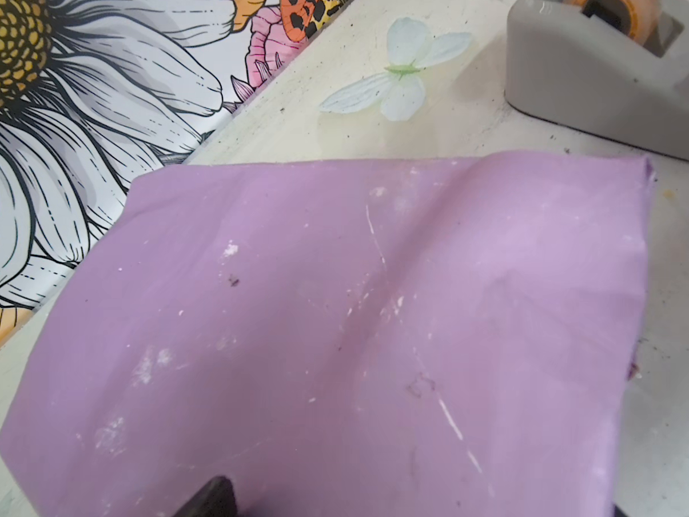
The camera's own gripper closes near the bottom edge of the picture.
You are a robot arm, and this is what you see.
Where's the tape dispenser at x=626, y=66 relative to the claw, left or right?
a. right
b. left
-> a
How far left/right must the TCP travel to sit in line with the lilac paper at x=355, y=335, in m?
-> Left 0.011 m
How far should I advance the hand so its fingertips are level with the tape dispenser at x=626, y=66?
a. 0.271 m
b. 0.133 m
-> b
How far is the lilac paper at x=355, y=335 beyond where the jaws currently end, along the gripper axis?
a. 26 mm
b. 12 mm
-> a
